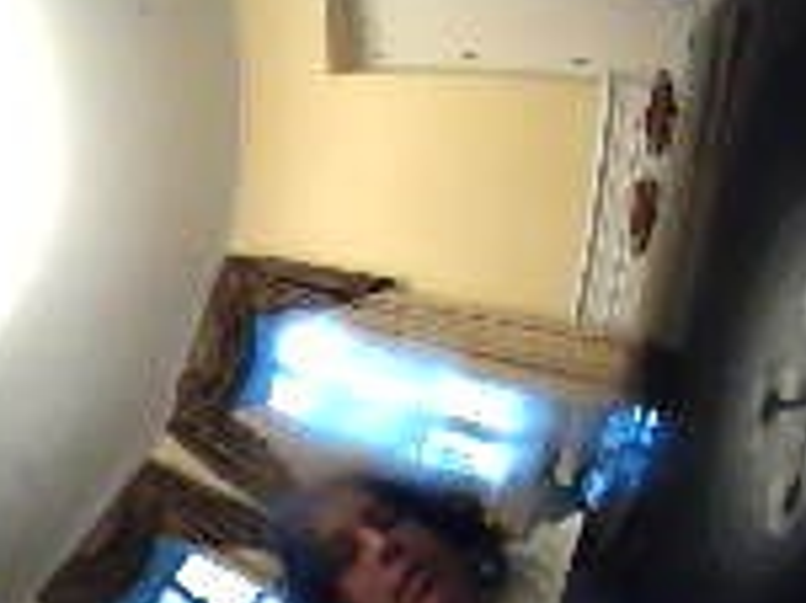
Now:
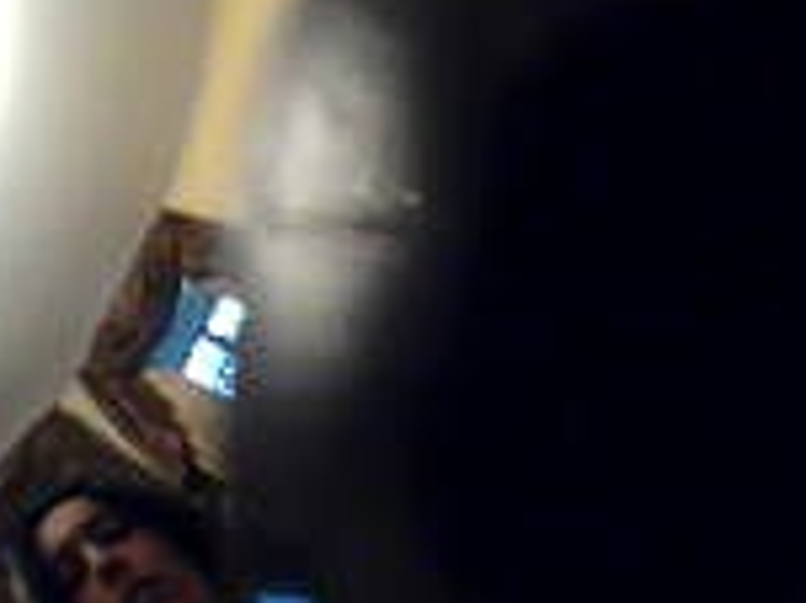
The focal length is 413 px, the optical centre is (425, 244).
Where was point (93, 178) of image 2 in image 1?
[156, 234]
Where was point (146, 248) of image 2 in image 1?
[216, 293]
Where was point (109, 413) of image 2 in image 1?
[204, 458]
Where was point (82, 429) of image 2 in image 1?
[178, 477]
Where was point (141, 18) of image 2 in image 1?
[176, 75]
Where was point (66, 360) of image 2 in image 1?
[156, 413]
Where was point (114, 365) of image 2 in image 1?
[202, 411]
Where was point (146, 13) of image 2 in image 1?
[180, 69]
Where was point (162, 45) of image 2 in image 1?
[201, 97]
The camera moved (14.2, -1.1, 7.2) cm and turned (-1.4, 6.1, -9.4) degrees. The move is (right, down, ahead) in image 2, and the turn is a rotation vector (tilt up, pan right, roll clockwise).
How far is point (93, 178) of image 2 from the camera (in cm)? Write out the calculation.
In image 1: (156, 234)
Lens distortion: too large to triangulate
Depth ≈ 239.7 cm
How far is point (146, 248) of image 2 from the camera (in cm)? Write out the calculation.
In image 1: (216, 293)
Lens distortion: too large to triangulate
Depth ≈ 278.6 cm
